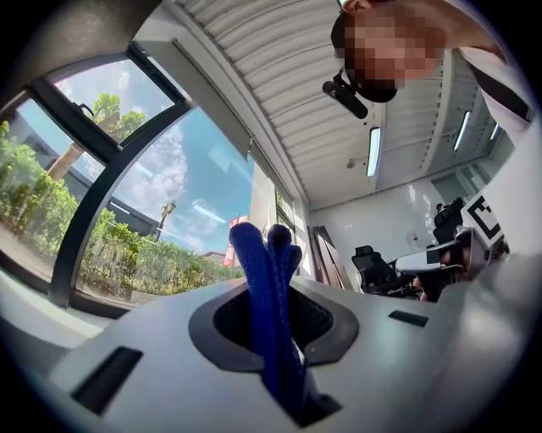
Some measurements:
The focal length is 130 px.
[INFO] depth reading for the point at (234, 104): 1.3 metres.
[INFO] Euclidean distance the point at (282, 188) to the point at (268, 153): 0.8 metres.
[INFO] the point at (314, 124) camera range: 1.9 metres.
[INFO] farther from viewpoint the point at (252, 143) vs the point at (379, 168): The point at (379, 168).
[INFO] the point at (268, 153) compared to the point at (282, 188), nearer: The point at (268, 153).
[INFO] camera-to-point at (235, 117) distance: 1.4 metres.
